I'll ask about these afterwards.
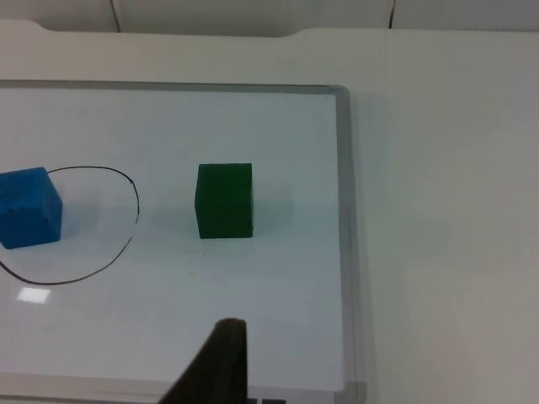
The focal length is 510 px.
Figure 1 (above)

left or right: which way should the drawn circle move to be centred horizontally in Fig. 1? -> right
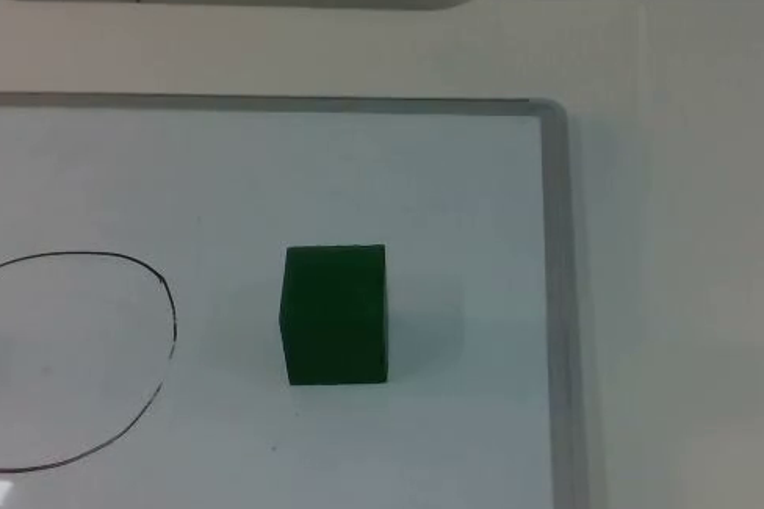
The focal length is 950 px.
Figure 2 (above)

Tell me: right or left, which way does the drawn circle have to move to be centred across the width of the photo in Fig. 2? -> right
